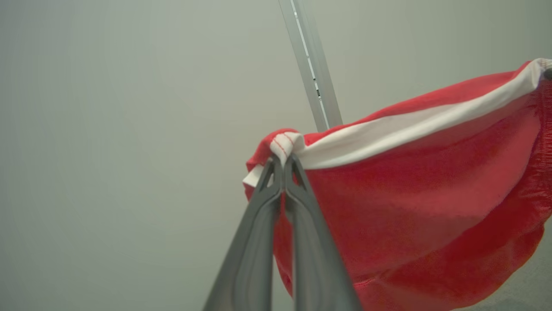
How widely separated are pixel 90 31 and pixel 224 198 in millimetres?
430

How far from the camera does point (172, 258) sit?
1.576ft

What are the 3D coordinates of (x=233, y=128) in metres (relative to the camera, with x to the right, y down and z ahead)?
(-0.094, -0.046, 0.477)

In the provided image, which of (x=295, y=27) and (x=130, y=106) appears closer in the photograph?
(x=130, y=106)

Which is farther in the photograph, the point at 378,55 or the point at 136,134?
the point at 378,55

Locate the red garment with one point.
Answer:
(410, 194)

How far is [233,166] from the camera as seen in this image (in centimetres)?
49.3

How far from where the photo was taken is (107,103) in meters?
0.399

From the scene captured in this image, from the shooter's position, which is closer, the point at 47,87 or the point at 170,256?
the point at 47,87

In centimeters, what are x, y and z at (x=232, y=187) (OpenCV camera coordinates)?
(-10.2, 9.1, 50.0)

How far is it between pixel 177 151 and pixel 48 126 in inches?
9.17

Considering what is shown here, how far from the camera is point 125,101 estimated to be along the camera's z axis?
407 millimetres

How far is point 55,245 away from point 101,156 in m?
0.216

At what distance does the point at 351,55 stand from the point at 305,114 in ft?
0.644

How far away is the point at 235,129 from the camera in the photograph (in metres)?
0.478

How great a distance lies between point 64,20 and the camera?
1.222 ft

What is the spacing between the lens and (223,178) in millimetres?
491

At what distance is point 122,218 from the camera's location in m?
0.441
